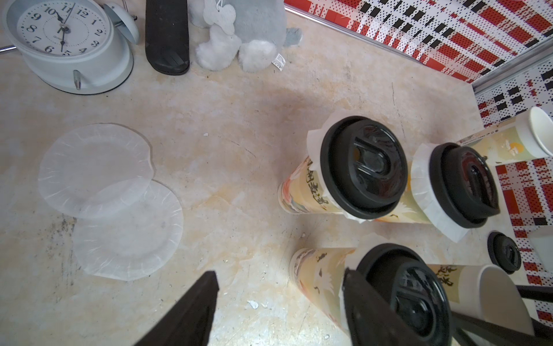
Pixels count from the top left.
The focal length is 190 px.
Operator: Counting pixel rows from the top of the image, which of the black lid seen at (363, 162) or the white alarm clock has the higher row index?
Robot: the black lid
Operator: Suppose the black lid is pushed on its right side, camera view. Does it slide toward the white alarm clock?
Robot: yes
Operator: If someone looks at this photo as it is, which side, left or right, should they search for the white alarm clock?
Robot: left
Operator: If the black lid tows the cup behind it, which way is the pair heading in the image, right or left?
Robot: left
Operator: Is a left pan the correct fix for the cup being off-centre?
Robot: no
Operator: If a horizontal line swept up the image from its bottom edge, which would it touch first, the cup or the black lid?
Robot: the cup
